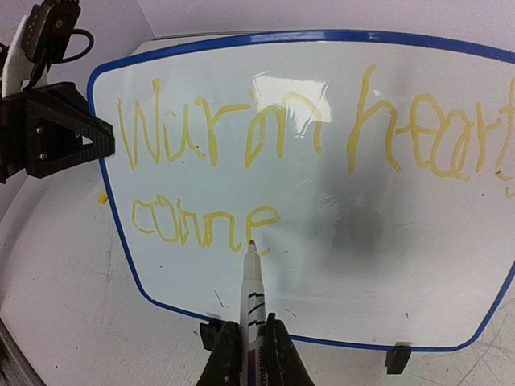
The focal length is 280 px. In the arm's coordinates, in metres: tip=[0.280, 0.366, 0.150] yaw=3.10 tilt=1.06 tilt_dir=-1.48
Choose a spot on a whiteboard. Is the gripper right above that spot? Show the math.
Whiteboard: pixel (339, 149)
Where the gripper would land: (295, 343)
Error right in the image ≈ 0.042 m
Error up in the image ≈ 0.083 m
Image right, in the arm's axes = (cos(yaw), sin(yaw)) = (cos(3.10), sin(3.10)) = (-0.999, 0.042)
Image up, in the arm's axes = (-sin(yaw), cos(yaw)) = (-0.042, -0.999)
Move = error right × image right + error up × image up = 0.042 × (-0.999, 0.042) + 0.083 × (-0.042, -0.999) = (-0.045, -0.081) m
New position = tip + move = (0.280, 0.366) + (-0.045, -0.081) = (0.235, 0.285) m
Length of the move = √((-0.045)² + (-0.081)²) = 0.093 m
Lined up (within 0.02 m)? 0.093 ≥ 0.02, so no
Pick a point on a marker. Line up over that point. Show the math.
Marker: pixel (253, 313)
Where the gripper would land: (295, 343)
Error right in the image ≈ -0.001 m
Error up in the image ≈ 0.007 m
Image right, in the arm's axes = (cos(yaw), sin(yaw)) = (cos(3.10), sin(3.10)) = (-0.999, 0.042)
Image up, in the arm's axes = (-sin(yaw), cos(yaw)) = (-0.042, -0.999)
Move = error right × image right + error up × image up = -0.001 × (-0.999, 0.042) + 0.007 × (-0.042, -0.999) = (0.001, -0.007) m
New position = tip + move = (0.280, 0.366) + (0.001, -0.007) = (0.281, 0.359) m
Length of the move = √(0.001² + (-0.007)²) = 0.007 m
Lined up to begin with (within 0.02 m)? 0.007 < 0.02, so yes
